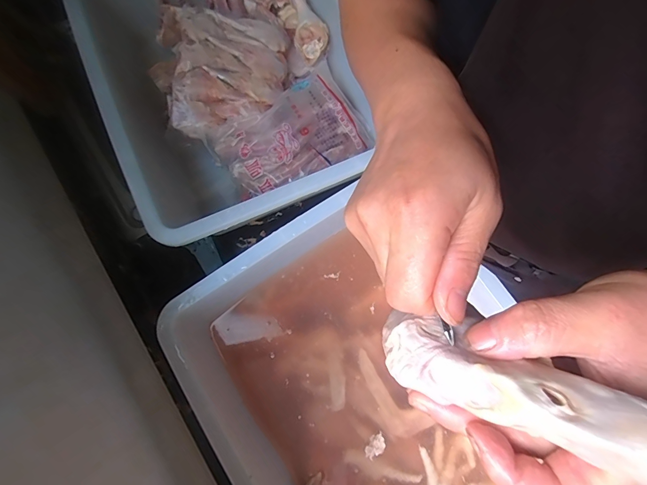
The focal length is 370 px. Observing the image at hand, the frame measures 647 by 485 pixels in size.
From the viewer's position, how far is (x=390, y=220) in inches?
6.62

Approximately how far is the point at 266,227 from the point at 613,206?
500mm

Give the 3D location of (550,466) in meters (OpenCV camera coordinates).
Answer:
(0.093, 0.091, 0.144)

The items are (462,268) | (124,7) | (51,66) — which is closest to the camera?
(462,268)

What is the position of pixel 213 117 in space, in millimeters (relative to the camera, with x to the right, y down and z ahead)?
(-172, -197, 600)

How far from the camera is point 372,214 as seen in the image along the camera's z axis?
7.01 inches

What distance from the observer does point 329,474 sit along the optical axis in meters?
0.502

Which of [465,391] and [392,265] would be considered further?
[392,265]

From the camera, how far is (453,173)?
0.164 meters

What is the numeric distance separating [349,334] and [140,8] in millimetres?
624

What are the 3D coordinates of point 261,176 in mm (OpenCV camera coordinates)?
(-96, -103, 592)

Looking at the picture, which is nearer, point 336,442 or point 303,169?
point 336,442

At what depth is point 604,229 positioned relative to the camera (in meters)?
0.258

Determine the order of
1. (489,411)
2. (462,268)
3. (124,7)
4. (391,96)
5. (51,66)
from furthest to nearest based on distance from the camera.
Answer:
(51,66) → (124,7) → (391,96) → (462,268) → (489,411)

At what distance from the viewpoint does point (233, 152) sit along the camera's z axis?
0.591m

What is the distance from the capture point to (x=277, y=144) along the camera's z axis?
1.944 feet

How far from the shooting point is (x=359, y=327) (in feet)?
1.789

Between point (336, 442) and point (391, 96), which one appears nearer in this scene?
point (391, 96)

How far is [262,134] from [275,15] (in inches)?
9.54

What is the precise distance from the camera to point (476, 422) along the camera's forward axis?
160mm

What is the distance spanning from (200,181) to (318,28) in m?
0.324

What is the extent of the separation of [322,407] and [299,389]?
3.9 centimetres

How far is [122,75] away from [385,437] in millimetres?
731
